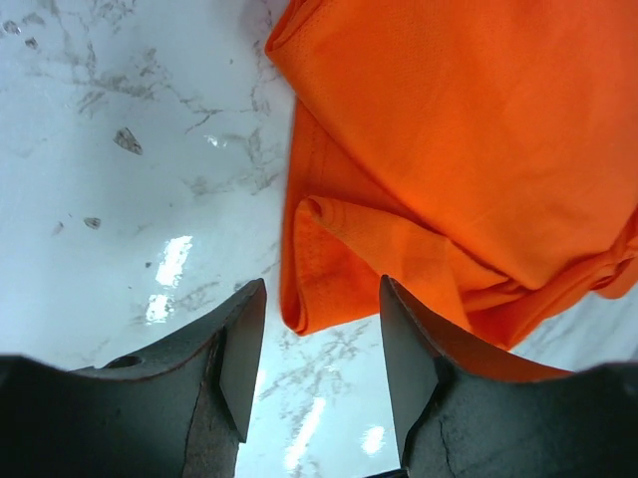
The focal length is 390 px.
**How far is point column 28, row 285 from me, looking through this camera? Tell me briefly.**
Approximately 14.4 cm.

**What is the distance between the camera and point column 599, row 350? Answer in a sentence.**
The depth is 51.6 cm.

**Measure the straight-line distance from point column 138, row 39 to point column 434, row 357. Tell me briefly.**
Somewhere around 13.6 cm.

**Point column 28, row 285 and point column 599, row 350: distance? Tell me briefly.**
Approximately 61.9 cm.

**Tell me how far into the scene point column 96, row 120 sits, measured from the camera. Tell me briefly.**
13.4 cm, roughly.

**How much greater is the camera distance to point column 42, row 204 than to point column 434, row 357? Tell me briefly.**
Something like 5.6 cm.

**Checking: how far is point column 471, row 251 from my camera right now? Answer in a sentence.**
It's about 25.2 cm away.

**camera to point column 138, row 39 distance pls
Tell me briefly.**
Looks like 13.1 cm.

